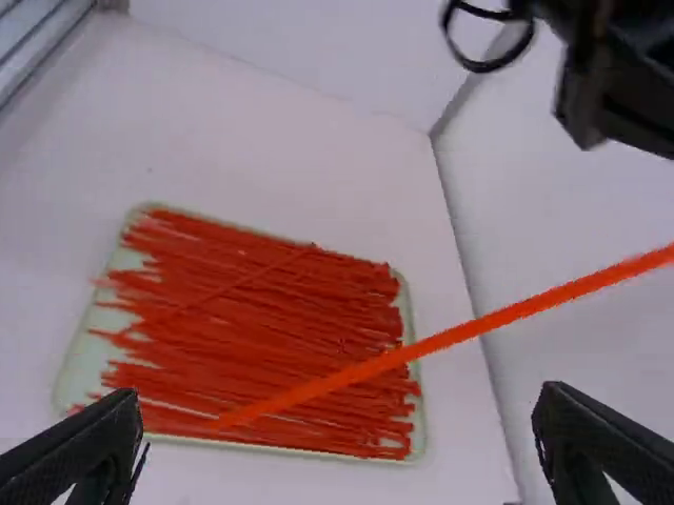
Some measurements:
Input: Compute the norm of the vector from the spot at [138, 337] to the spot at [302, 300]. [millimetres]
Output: 185 millimetres
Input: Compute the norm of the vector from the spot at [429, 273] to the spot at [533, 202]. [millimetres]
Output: 188 millimetres
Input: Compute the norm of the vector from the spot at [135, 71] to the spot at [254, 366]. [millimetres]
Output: 504 millimetres
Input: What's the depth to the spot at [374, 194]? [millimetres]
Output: 705 millimetres
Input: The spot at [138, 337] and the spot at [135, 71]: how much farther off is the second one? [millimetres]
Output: 229 millimetres
